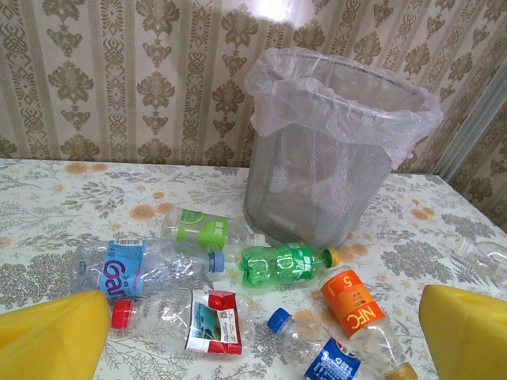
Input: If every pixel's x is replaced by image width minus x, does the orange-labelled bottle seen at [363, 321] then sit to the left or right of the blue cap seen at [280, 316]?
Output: left
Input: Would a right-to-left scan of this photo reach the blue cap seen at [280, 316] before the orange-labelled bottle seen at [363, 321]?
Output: no
